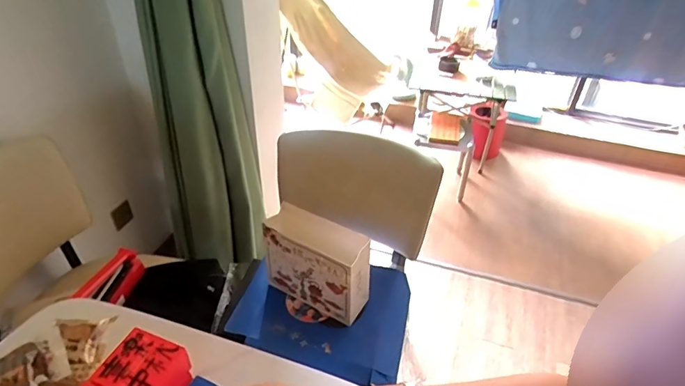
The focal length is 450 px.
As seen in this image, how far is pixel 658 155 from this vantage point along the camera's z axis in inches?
89.72

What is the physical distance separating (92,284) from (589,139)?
233.8cm

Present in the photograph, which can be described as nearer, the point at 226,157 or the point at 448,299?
the point at 226,157

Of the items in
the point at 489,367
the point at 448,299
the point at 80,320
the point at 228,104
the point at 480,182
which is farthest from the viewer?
the point at 480,182

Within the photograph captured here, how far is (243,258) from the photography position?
1.627 m

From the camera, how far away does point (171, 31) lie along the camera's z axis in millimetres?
1231

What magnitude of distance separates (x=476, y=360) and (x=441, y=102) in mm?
1303

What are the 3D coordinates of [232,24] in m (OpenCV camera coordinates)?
(-0.323, -0.495, 1.311)

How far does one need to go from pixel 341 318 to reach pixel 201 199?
715 mm

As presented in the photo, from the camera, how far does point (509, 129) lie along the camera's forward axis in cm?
244.4

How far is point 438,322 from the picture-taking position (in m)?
1.656

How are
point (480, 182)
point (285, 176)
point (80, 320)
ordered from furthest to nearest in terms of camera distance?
point (480, 182) → point (285, 176) → point (80, 320)

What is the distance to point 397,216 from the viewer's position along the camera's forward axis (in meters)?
1.206

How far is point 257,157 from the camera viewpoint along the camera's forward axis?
5.161 feet

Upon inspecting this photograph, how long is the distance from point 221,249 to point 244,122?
1.591ft

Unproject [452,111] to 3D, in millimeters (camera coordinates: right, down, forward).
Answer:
(587, -435, 2373)

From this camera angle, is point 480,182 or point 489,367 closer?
point 489,367

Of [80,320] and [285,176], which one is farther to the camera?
[285,176]

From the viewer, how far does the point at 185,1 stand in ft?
3.920

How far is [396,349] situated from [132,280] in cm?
71.9

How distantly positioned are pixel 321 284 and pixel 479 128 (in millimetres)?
1432

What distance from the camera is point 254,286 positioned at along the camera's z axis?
3.956 feet

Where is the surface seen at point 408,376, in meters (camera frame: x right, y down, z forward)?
(0.177, 0.488, 1.187)
